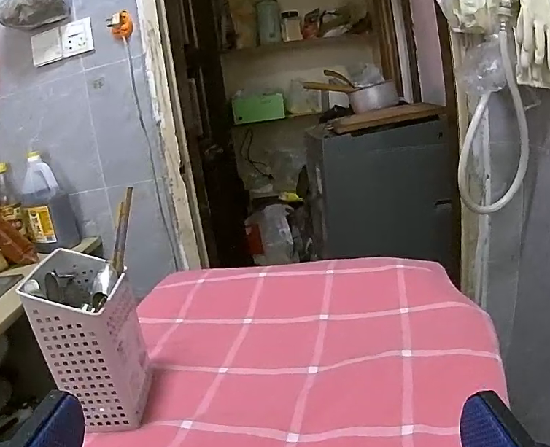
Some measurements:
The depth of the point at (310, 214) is 1.85 m.
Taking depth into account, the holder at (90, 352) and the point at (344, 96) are 1.94 m apart.
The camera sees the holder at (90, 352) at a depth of 0.37 m.
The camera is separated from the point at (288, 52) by 2.17 m.
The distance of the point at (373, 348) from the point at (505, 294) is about 0.76 m.
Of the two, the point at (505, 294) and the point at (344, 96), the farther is the point at (344, 96).
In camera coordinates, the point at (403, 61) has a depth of 1.98 m.
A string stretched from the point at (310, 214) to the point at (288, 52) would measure 0.89 m.
